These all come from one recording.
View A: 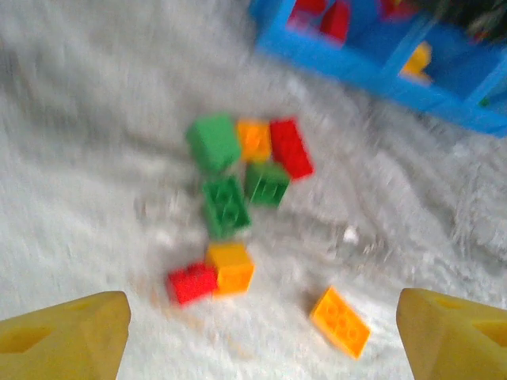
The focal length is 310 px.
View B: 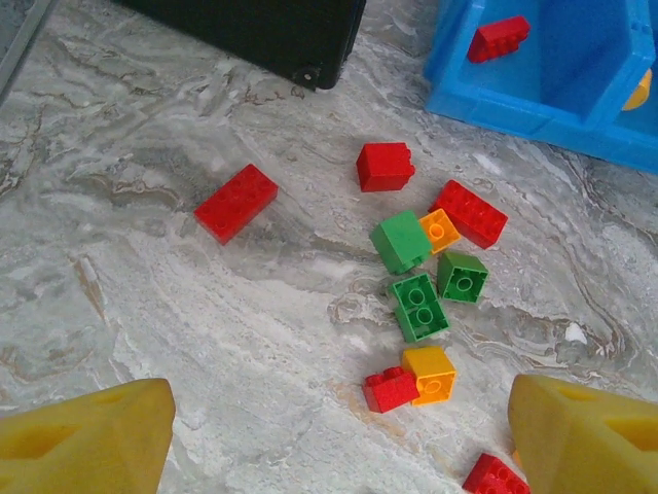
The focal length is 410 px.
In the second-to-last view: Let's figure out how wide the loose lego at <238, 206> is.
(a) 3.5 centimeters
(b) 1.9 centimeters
a
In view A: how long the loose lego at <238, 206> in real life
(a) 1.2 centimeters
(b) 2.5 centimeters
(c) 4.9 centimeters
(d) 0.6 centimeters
c
